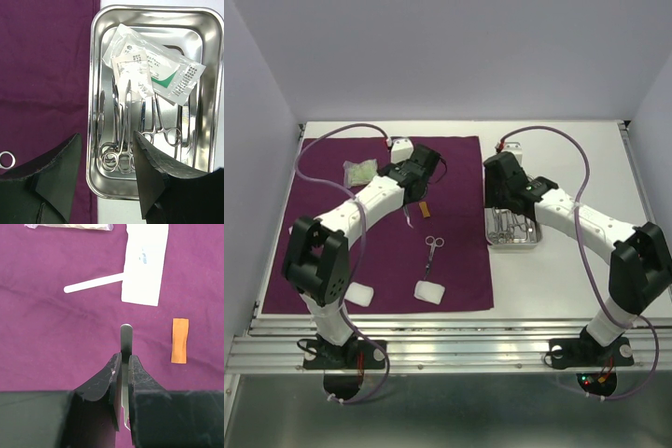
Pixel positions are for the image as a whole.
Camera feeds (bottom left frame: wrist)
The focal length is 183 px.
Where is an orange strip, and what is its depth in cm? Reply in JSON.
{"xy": [179, 340], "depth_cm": 24.7}
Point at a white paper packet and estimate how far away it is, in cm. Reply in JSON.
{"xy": [144, 264], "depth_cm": 23.8}
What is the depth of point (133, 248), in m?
0.236
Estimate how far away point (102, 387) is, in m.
0.081
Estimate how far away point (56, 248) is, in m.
0.253
